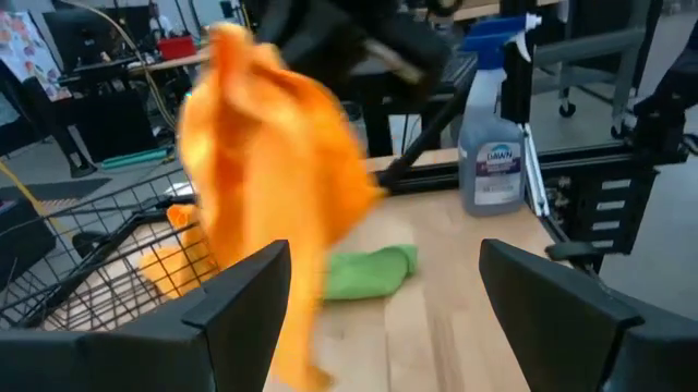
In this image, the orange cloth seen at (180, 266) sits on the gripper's left.
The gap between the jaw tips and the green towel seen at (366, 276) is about 35.8 cm.
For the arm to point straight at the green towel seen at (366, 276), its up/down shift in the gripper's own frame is 19.4 cm down.
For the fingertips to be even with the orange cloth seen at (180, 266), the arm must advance 30.3 cm.
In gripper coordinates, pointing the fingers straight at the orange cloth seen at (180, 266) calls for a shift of 23.4 cm left and 18.2 cm down.
